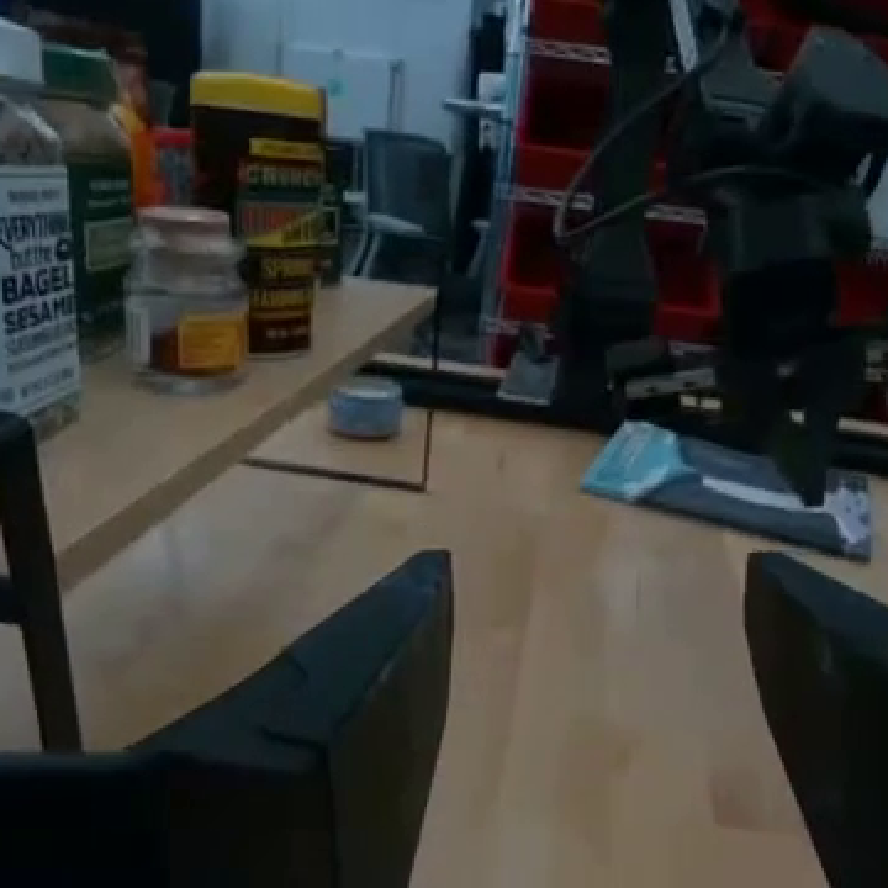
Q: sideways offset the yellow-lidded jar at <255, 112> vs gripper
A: left by 4.5in
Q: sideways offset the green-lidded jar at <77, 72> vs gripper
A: left by 6.5in
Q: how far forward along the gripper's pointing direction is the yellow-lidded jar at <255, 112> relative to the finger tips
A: 8.8in
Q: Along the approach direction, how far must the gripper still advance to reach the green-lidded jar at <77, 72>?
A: 7.9in
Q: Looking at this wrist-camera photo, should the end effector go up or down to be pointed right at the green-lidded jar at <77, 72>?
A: up
